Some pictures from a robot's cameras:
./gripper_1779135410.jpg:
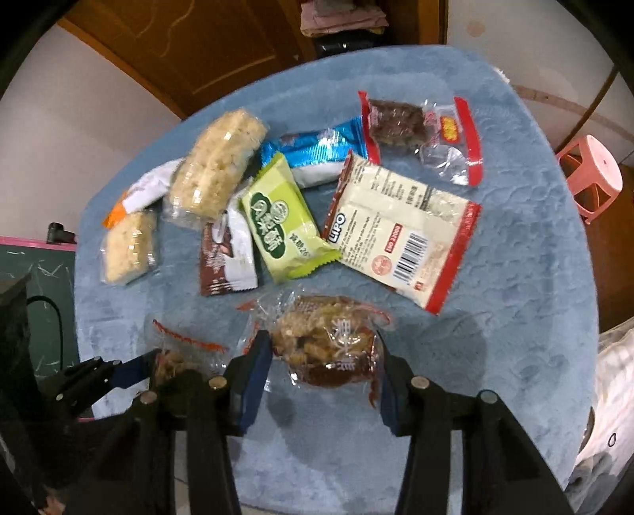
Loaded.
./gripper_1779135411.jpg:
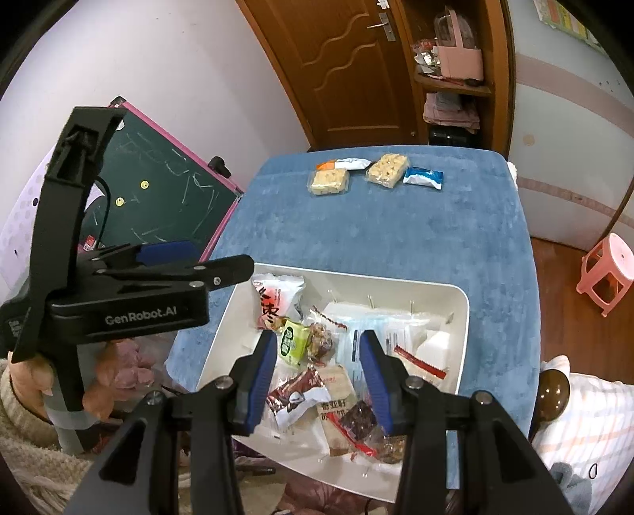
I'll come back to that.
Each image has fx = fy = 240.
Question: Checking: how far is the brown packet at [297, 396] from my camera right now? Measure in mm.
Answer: 271 mm

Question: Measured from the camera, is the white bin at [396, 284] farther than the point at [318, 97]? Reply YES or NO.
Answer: NO

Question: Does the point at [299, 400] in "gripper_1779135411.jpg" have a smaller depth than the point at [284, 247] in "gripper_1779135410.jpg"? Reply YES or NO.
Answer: NO

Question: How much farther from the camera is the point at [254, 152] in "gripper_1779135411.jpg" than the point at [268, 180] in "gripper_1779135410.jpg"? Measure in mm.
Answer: 1155 mm

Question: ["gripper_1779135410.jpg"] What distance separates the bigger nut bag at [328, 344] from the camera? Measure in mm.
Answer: 101 mm

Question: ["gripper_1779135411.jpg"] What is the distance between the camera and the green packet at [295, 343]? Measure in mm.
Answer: 321 mm

